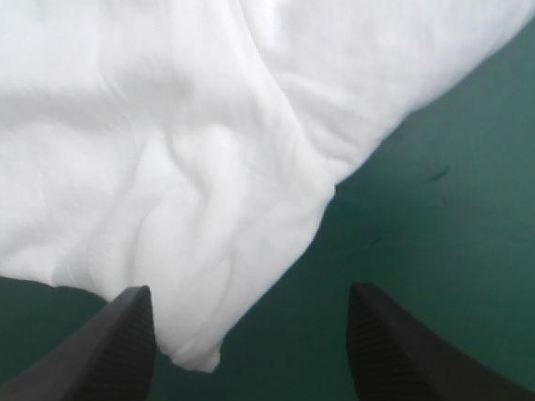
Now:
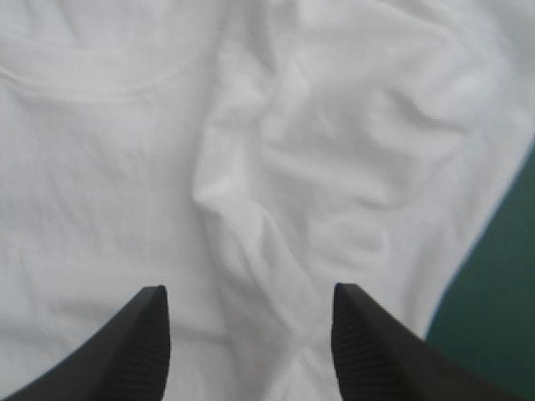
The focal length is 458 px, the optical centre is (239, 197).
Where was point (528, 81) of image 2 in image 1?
out of view
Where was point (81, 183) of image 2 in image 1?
out of view
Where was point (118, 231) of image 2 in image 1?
out of view
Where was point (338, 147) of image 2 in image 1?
out of view
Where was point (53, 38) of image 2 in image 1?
out of view
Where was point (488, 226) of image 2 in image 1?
out of view
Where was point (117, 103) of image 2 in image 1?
out of view
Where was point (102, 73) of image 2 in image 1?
out of view
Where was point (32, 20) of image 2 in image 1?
out of view
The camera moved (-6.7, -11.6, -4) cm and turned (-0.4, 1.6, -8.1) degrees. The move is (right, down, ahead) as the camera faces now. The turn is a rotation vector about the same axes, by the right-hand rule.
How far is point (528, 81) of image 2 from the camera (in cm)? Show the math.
In image 1: out of view, so can't triangulate
Depth ≈ 18.1 cm
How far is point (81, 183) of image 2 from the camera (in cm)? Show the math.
In image 1: out of view, so can't triangulate
Depth ≈ 22.3 cm
